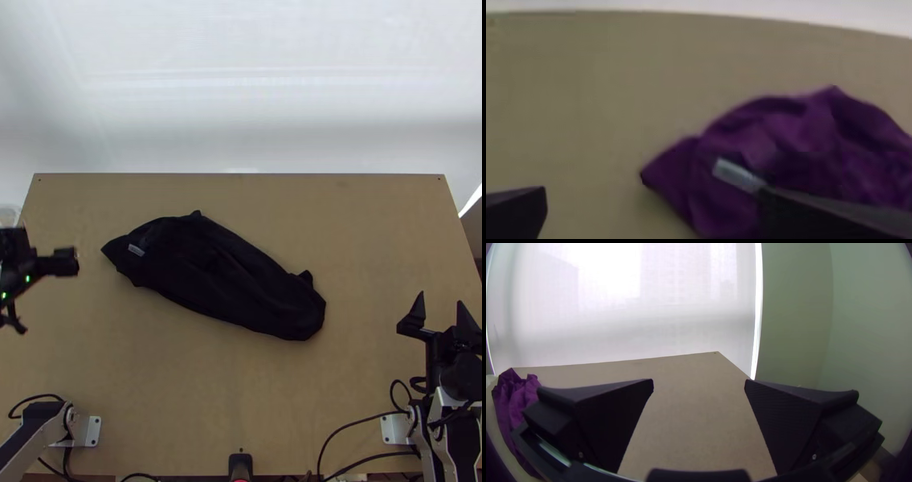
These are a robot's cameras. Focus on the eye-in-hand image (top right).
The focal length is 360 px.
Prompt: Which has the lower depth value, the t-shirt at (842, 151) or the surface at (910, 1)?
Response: t-shirt at (842, 151)

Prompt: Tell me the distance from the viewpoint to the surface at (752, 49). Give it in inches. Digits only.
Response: 19.5

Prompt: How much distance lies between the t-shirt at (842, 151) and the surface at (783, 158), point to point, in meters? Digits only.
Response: 0.083

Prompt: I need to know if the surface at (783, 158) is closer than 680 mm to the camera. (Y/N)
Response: Y

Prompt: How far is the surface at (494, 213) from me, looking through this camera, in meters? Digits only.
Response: 0.070

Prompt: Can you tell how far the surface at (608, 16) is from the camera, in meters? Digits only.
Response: 0.497

